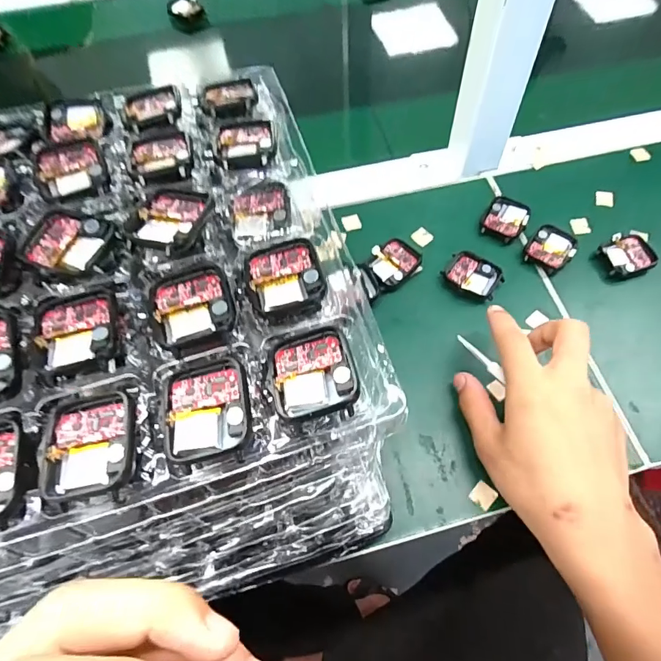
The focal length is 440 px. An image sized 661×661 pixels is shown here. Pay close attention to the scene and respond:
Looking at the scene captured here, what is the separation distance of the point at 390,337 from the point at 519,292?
0.118 meters

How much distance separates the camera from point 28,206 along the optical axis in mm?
259

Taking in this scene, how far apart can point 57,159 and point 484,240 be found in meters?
0.320

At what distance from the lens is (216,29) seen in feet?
2.019

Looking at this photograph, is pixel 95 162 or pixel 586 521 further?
pixel 95 162

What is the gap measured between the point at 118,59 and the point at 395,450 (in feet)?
2.166

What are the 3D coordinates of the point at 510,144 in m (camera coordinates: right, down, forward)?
(0.185, -0.186, 0.452)

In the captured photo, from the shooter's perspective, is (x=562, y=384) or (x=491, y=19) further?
(x=491, y=19)

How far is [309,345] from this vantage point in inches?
8.07

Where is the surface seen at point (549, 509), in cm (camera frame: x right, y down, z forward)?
(12.6, 10.3, 23.5)

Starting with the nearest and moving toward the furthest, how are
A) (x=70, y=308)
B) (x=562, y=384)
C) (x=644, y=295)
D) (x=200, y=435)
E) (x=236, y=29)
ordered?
(x=200, y=435)
(x=70, y=308)
(x=562, y=384)
(x=644, y=295)
(x=236, y=29)

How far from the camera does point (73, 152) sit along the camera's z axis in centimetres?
28.2

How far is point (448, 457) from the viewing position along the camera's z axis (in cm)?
30.4

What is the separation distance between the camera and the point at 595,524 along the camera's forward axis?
22.7cm

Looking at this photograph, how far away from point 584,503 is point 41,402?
0.919ft

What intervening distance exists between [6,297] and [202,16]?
540 millimetres

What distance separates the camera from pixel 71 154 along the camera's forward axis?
281mm

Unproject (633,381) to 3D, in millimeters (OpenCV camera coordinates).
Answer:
(236, 41, 321)

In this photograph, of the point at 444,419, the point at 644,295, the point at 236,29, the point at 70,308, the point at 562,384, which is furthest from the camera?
the point at 236,29

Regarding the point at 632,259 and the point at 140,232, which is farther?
the point at 632,259

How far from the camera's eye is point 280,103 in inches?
12.72

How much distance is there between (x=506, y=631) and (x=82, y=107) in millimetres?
681

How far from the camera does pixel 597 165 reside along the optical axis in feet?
1.430
